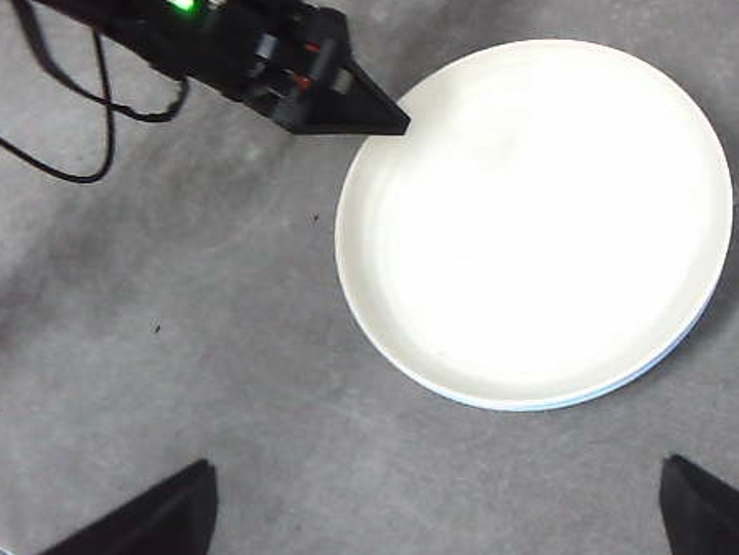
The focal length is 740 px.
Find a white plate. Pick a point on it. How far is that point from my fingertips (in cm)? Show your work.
Where the fingertips would meet: pixel (444, 482), depth ≈ 12.3 cm
White plate: pixel (533, 240), depth ≈ 41.3 cm
Ahead = object depth - fingertip depth = 41.3 - 12.3 = 29.0 cm
Right of the fingertips ≈ 5.2 cm
Down from the fingertips ≈ -6.5 cm
Straight-line distance = sqrt(ahead^2 + right^2 + down^2) = sqrt(29.0^2 + 5.2^2 + (-6.5)^2) = 30.2 cm
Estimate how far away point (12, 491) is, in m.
0.45
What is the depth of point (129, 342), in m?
0.47
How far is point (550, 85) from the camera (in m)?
0.44
